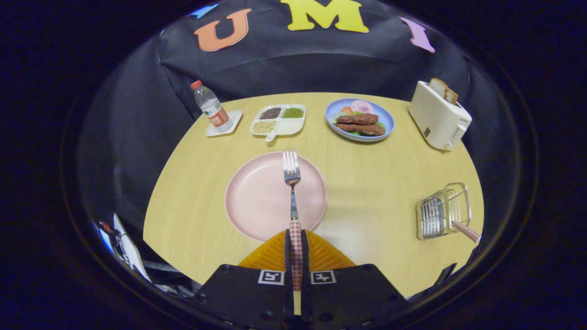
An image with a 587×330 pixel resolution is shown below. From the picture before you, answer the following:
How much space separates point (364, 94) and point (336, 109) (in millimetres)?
330

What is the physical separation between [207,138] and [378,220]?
57.6 cm

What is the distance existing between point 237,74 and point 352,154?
2.221 ft

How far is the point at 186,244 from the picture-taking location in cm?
23.1

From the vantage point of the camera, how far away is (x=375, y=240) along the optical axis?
8.32 inches

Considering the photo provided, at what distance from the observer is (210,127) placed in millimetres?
472

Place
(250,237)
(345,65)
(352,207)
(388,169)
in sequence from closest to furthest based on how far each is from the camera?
1. (250,237)
2. (352,207)
3. (388,169)
4. (345,65)

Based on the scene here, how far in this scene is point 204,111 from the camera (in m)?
0.355

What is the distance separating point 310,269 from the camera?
2.64 inches

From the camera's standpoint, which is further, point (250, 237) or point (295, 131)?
point (295, 131)

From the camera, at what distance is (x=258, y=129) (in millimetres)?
410

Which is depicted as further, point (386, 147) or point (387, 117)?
point (387, 117)

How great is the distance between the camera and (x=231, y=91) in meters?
0.624

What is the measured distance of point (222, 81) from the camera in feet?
1.841

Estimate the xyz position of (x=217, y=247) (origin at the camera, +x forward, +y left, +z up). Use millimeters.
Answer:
(233, 171, -192)

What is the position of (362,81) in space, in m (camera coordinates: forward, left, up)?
(0.520, -0.300, 0.463)

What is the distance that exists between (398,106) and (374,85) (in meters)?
0.200
